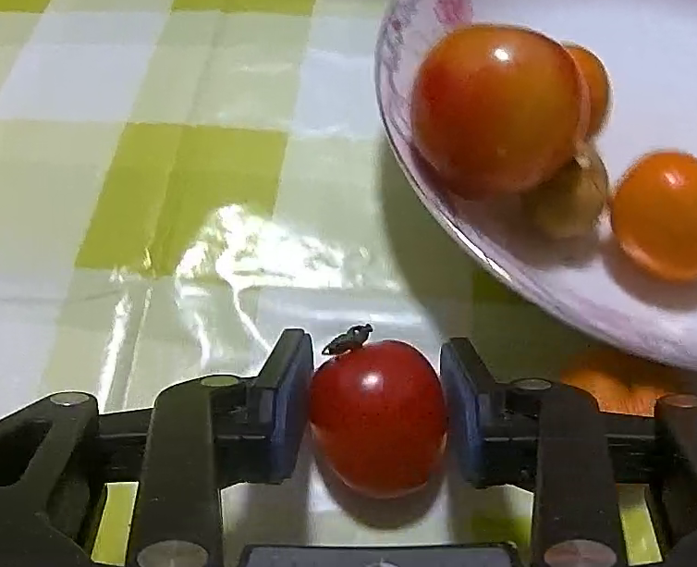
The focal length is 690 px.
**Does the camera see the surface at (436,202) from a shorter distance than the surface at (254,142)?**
yes

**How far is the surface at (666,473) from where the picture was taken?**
87 mm

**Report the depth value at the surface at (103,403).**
169 mm

